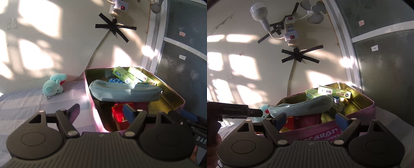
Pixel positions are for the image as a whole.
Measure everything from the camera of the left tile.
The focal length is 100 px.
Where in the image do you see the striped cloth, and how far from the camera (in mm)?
(25,103), 276 mm

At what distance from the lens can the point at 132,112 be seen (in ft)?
0.359

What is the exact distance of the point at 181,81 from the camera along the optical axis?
364 mm

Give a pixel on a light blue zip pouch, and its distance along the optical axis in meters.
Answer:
(124, 91), 0.242 meters

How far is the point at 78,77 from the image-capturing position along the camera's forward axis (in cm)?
44.7

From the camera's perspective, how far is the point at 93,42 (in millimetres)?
391

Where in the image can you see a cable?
(94, 51)

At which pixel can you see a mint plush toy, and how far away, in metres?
(54, 86), 0.316 metres

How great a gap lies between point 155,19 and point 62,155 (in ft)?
2.094

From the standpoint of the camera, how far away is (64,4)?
251 millimetres

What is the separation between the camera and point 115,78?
47.2 centimetres

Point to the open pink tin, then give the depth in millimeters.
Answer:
(172, 92), 301 millimeters

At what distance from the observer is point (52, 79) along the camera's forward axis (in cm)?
33.7

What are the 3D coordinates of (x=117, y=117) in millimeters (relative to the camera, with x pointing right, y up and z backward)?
(38, -82, -216)

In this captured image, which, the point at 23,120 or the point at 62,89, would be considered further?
the point at 62,89

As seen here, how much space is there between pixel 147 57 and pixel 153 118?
1.794 ft

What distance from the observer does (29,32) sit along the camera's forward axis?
0.249 meters

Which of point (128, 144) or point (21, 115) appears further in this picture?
point (21, 115)

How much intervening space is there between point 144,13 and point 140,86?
44.9cm

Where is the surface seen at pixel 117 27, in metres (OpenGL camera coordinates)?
(0.077, 0.260, -0.391)

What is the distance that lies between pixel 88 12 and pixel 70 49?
0.171m

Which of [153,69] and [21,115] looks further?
[153,69]

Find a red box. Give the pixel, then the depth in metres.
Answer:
[120,113], 0.219 metres
